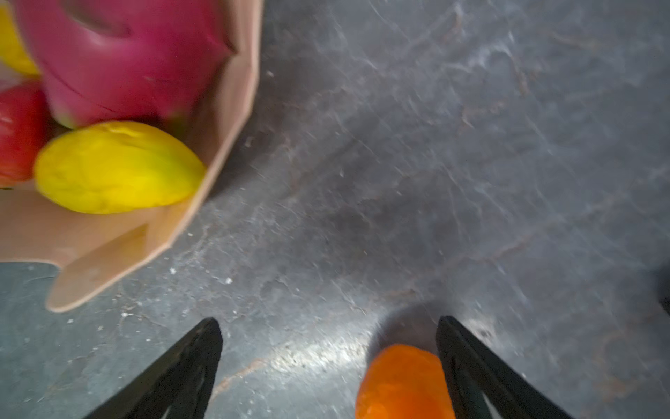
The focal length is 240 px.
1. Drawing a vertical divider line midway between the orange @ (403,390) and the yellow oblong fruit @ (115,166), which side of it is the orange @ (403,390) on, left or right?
right
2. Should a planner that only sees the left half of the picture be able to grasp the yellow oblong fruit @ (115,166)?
yes
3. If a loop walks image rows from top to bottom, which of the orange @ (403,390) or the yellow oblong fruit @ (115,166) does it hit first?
the yellow oblong fruit
